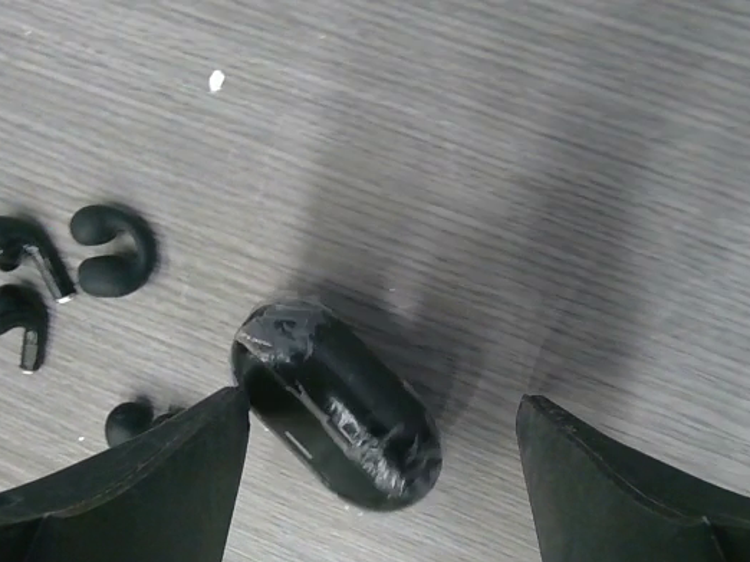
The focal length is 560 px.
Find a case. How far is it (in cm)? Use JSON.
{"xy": [339, 410], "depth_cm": 12.7}
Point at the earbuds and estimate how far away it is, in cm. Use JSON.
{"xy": [19, 252], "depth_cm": 17.0}
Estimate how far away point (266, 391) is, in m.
0.133
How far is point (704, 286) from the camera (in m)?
0.135
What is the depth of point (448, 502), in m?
0.173
